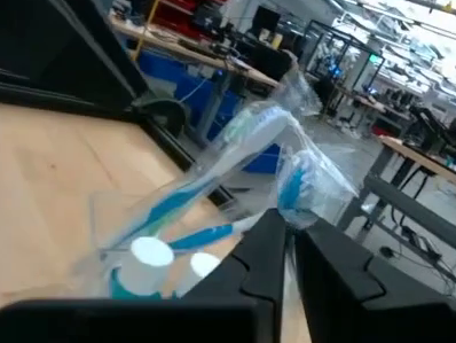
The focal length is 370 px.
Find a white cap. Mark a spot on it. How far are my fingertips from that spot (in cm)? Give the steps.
Where the fingertips would meet: at (287, 221), depth ≈ 10.9 cm
White cap: at (147, 260), depth ≈ 17.8 cm
Forward = object depth − fingertip depth = 17.8 − 10.9 = 6.9 cm
Right of the fingertips ≈ -6.1 cm
Down from the fingertips ≈ 3.1 cm
Total distance = √(forward² + right² + down²) = √(6.9² + (-6.1)² + 3.1²) = 9.7 cm
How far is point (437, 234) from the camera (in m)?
2.314
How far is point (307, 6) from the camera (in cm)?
567.7
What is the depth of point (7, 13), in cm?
13.7
